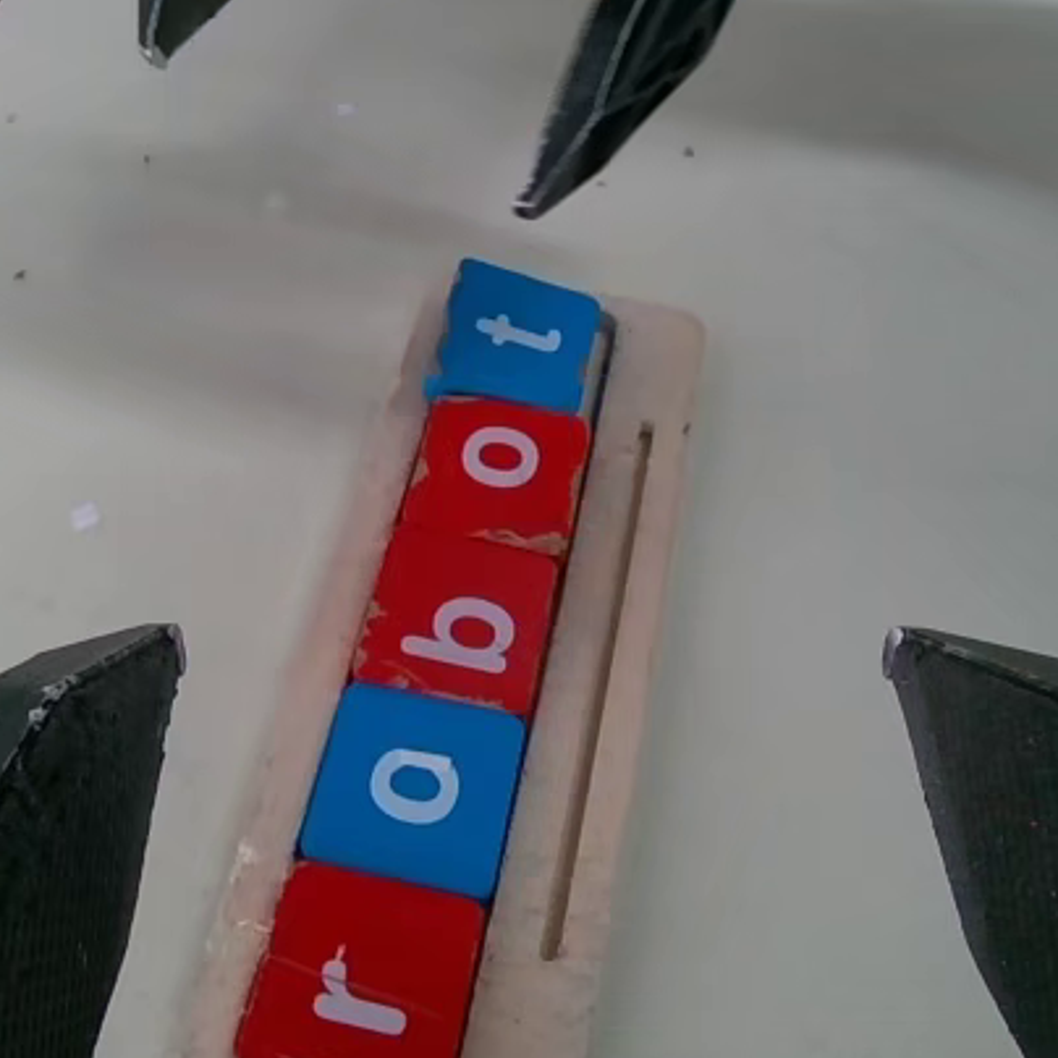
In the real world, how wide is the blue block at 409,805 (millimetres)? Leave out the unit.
30

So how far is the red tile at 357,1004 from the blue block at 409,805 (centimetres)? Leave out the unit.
3.0

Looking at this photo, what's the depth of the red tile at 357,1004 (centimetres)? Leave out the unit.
14.6

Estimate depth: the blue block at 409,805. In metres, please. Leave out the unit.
0.161

